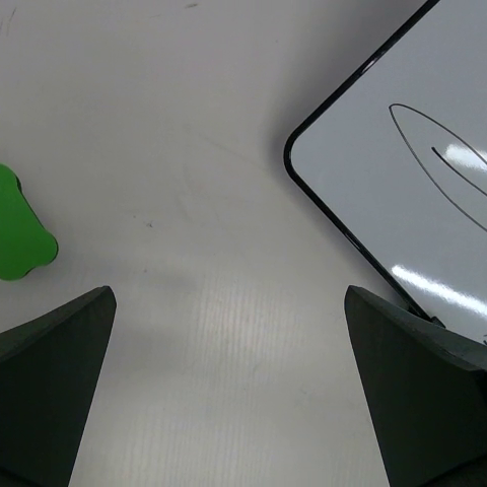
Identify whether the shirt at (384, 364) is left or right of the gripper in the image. Can't see any shirt
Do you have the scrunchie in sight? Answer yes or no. No
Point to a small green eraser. (2, 221)
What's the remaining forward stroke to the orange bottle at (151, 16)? No orange bottle visible
